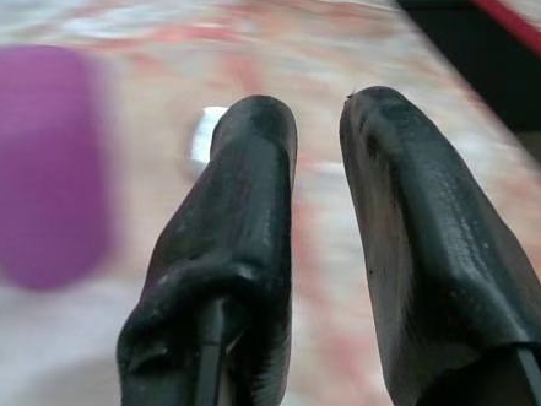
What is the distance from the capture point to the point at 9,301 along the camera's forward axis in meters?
0.186

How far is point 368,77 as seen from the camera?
0.330 m

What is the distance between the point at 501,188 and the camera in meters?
0.244

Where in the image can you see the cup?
[17, 158]

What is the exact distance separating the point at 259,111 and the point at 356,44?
0.312m

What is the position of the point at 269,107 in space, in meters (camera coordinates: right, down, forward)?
(0.000, -0.018, 0.090)

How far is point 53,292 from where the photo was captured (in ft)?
0.620

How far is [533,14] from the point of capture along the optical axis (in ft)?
1.534

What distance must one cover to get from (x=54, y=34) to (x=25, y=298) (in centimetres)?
26.0

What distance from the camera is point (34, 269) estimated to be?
0.186m

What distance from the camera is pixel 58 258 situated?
0.600 feet

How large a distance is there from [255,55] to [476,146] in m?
0.168

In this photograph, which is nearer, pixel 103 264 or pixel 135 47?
pixel 103 264

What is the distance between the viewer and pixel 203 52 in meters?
0.351

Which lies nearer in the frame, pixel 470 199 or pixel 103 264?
pixel 470 199

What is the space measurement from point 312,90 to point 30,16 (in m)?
0.254

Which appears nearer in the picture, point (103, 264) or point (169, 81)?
point (103, 264)

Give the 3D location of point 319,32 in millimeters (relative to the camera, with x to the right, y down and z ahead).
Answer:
(41, -138, 388)
